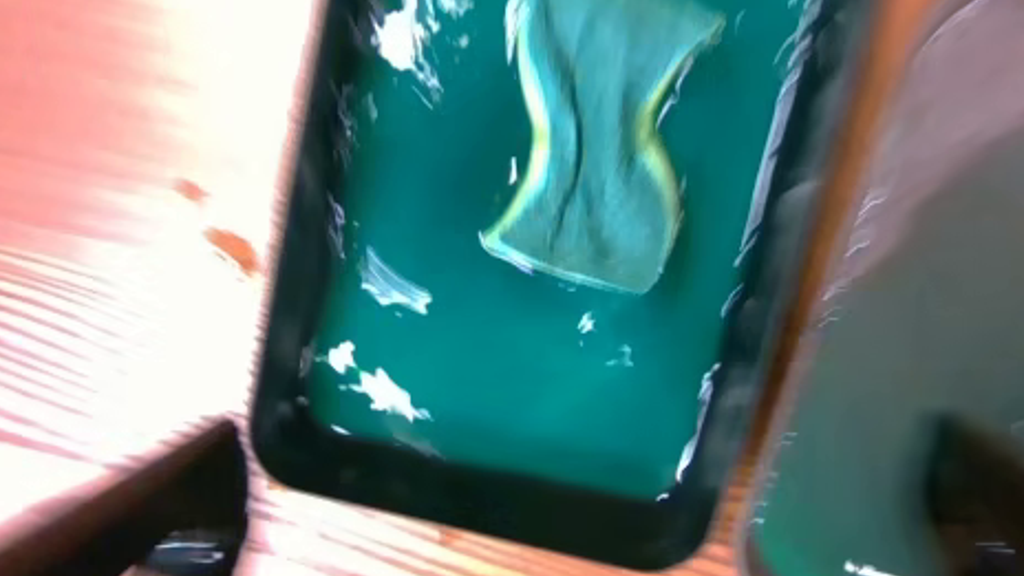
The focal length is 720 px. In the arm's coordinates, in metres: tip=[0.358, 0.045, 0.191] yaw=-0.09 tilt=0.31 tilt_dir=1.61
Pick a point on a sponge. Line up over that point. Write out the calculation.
Sponge: pixel (610, 38)
Where the gripper would land: (604, 219)
Gap right in the image ≈ 0.001 m
Gap up in the image ≈ 0.066 m
Image right, in the arm's axes = (cos(yaw), sin(yaw)) = (cos(-0.09), sin(-0.09)) = (0.996, -0.090)
Image up, in the arm's axes = (-sin(yaw), cos(yaw)) = (0.090, 0.996)
Move = gap right * image right + gap up * image up = 0.001 * (0.996, -0.090) + 0.066 * (0.090, 0.996) = (0.007, 0.066) m
New position = tip + move = (0.358, 0.045) + (0.007, 0.066) = (0.365, 0.111) m
Distance to move = sqrt(0.007^2 + 0.066^2) = 0.066 m
Already lined up (within 0.02 m)? 0.066 >= 0.02, so no
